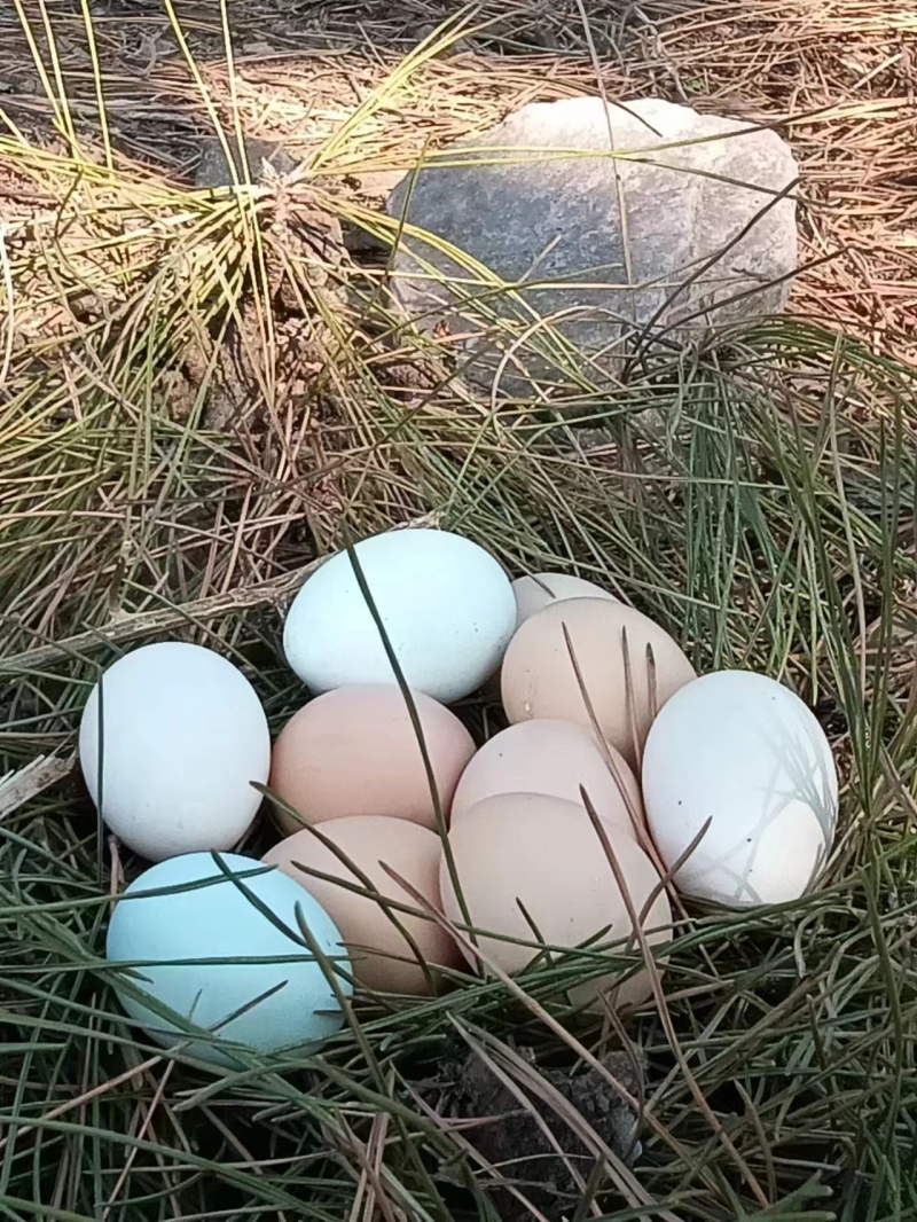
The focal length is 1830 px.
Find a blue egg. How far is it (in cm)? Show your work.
Location: (237, 950)
Edges: (115, 907), (341, 1010)
Span in the image = √((341 - 115)² + (1010 - 907)²) = 248 px
Physical span ≈ 5.5 cm
Distance = focal length · physical span / span in the image = 1830 · 5.5 / 248 = 40.6 cm
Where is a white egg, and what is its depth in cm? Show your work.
Location: (741, 789)
Edges: (719, 671), (763, 903)
Span in the image = √((763 - 719)² + (903 - 671)²) = 236 px
Physical span ≈ 5.8 cm
Distance = focal length · physical span / span in the image = 1830 · 5.8 / 236 = 45.0 cm
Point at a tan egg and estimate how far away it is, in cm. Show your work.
Location: (548, 884)
Edges: (451, 837), (667, 938)
Span in the image = √((667 - 451)² + (938 - 837)²) = 238 px
Physical span ≈ 5.5 cm
Distance = focal length · physical span / span in the image = 1830 · 5.5 / 238 = 42.3 cm
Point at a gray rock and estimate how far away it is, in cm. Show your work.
Location: (585, 234)
Edges: (394, 266), (793, 204)
Span in the image = √((793 - 394)² + (266 - 204)²) = 404 px
Physical span ≈ 14.6 cm
Distance = focal length · physical span / span in the image = 1830 · 14.6 / 404 = 66.1 cm
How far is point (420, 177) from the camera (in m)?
0.682
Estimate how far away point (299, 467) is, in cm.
58.0
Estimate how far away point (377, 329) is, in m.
0.642
